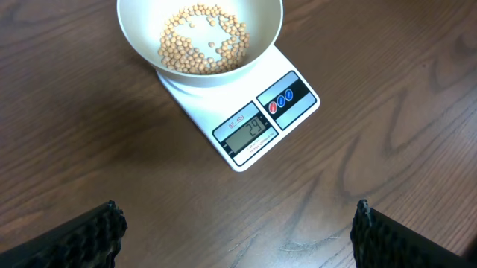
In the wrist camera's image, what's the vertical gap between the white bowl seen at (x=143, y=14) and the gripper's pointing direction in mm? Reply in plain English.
Nudge it 75 millimetres up.
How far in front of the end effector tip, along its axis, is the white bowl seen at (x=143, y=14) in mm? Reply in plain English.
231 millimetres more.
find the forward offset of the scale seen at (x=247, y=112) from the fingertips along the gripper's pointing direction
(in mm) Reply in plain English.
Around 215 millimetres forward.
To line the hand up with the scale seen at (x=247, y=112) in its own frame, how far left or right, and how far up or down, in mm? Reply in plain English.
It's 10 millimetres to the right and 37 millimetres down.
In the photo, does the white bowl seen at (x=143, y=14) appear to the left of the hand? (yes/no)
Yes.
